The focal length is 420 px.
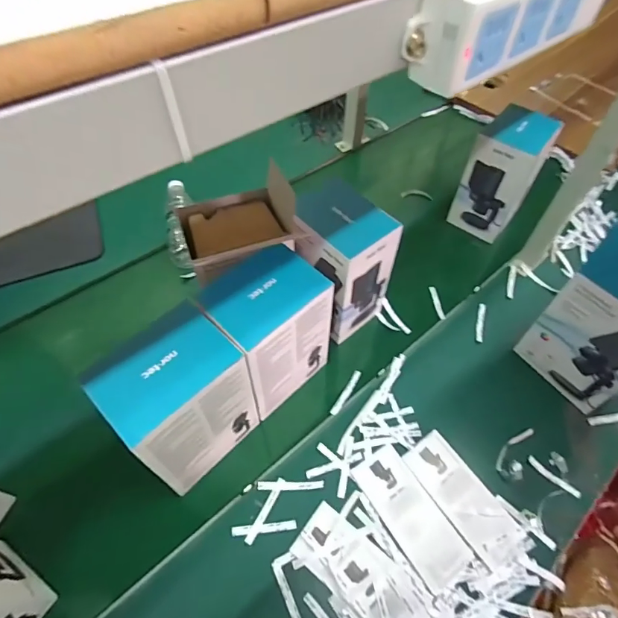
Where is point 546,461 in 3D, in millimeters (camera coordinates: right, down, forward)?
(375, 238, 658)

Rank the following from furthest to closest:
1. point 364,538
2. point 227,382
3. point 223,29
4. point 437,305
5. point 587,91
1. point 587,91
2. point 437,305
3. point 364,538
4. point 227,382
5. point 223,29

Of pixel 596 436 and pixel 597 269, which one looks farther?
pixel 596 436

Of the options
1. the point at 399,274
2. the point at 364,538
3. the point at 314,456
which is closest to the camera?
the point at 364,538

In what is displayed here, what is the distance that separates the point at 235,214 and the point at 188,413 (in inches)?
12.62

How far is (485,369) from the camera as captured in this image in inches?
29.68

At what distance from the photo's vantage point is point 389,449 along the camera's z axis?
657mm

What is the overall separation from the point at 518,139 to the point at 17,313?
0.99 meters

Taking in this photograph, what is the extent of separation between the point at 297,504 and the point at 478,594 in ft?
0.85

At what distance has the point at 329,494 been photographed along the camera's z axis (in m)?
0.62

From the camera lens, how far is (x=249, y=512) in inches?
24.07

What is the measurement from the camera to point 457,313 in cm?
80.9

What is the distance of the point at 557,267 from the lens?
87.5 centimetres

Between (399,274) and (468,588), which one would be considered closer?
(468,588)

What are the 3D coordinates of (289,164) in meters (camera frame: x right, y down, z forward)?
(-0.051, -0.394, 1.108)

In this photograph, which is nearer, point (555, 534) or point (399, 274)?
point (555, 534)

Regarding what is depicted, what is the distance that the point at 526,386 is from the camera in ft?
2.38

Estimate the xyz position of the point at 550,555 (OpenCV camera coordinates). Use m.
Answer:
(0.336, 0.339, 0.587)

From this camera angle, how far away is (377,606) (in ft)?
1.80

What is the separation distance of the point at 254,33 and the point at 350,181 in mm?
1033

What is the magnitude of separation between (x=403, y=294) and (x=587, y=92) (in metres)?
0.91

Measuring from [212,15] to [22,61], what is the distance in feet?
0.21

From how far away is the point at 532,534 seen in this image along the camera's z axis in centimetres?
59.3
